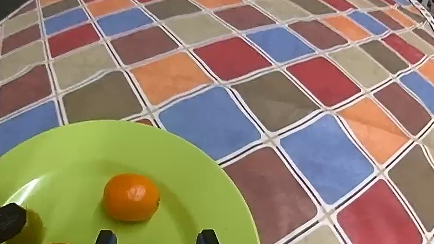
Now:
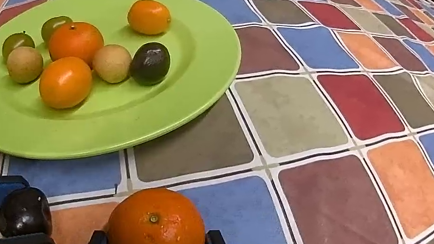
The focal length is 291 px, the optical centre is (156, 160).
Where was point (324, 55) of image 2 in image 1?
[338, 170]
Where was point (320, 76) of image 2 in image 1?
[340, 213]
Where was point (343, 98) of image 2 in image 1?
[365, 237]
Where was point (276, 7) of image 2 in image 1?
[268, 93]
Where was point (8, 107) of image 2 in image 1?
out of view
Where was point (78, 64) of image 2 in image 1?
out of view
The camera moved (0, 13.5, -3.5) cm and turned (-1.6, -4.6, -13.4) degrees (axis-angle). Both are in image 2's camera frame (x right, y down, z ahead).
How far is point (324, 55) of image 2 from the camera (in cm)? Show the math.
In image 1: (338, 170)
Lens distortion: too large to triangulate
Depth ≈ 22.3 cm
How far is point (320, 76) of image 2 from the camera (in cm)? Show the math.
In image 1: (340, 213)
Lens distortion: too large to triangulate
Depth ≈ 20.4 cm
